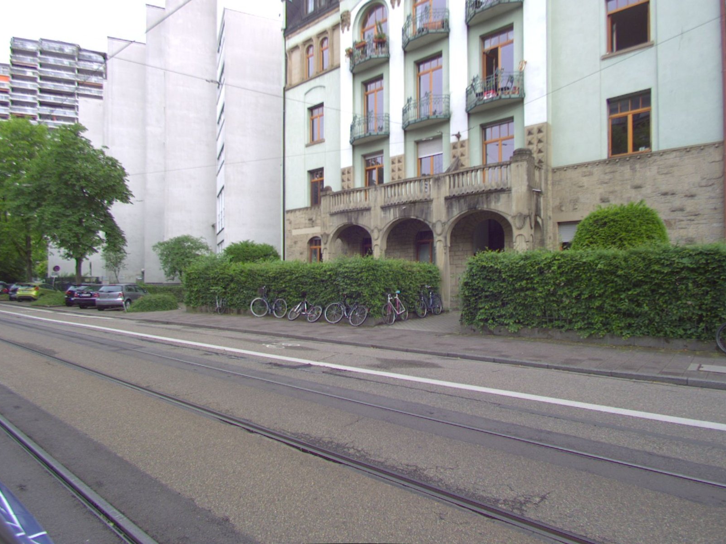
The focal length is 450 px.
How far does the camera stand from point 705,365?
7.80 m

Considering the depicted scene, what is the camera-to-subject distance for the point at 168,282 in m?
35.6

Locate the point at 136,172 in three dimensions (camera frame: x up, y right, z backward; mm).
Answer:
(9960, -23411, -46526)

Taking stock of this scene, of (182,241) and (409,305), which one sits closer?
(409,305)

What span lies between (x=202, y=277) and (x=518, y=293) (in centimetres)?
1461

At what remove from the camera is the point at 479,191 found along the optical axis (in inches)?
625

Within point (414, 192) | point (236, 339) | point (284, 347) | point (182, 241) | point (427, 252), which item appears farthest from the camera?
point (182, 241)

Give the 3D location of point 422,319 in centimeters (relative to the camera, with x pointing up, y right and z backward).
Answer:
(-163, 210, -1586)

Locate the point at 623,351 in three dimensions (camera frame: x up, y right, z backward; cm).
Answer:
(-155, 525, -916)

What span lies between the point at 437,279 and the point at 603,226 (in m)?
6.58

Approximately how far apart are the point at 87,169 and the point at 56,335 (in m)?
20.2

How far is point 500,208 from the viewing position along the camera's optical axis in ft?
50.6

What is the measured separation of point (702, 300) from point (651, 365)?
2.02m

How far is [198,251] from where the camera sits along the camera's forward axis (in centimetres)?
3299

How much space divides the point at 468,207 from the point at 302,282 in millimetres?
6433

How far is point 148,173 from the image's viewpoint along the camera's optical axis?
40.2 meters

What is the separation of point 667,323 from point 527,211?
6570mm

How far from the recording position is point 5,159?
38.6m

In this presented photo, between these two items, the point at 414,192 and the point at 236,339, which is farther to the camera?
the point at 414,192

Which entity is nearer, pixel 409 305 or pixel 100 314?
pixel 409 305

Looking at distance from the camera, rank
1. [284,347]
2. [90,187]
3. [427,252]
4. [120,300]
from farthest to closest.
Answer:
[90,187] > [120,300] > [427,252] > [284,347]

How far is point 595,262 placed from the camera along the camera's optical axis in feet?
32.3

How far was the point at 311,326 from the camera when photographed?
48.7 ft
